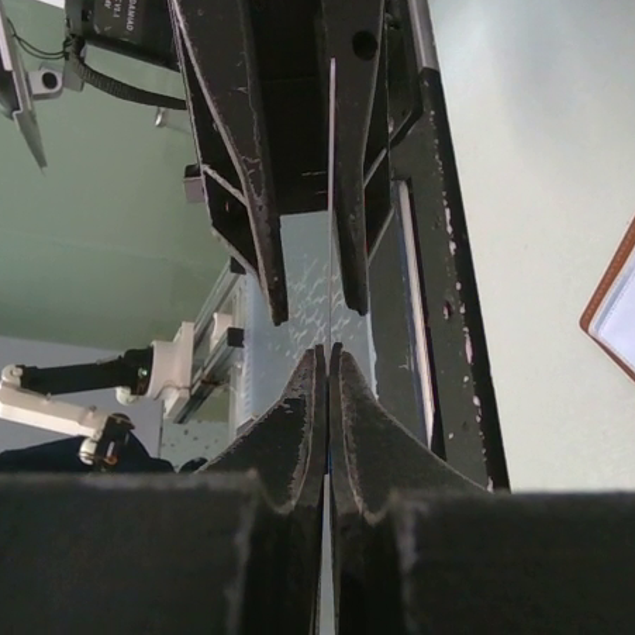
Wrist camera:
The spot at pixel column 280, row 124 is 18 centimeters above the work surface.
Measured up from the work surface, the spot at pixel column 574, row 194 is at 0 centimeters.
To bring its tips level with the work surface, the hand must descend 17 centimeters.
